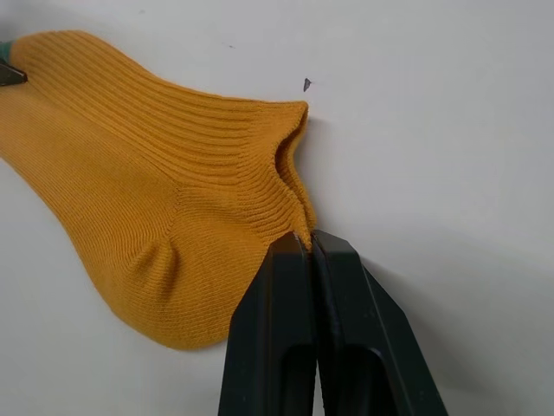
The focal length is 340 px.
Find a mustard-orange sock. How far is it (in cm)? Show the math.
Pixel: (170, 182)
Edges: (109, 305), (179, 86)
Size in pixels = √((179 - 109)² + (305 - 86)²) = 230 px
Physical size ≈ 8.7 cm
Distance = focal length · physical size / size in pixels = 340 · 8.7 / 230 = 12.9 cm
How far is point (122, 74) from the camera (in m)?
0.153
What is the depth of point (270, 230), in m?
0.104
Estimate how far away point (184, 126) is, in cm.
13.0
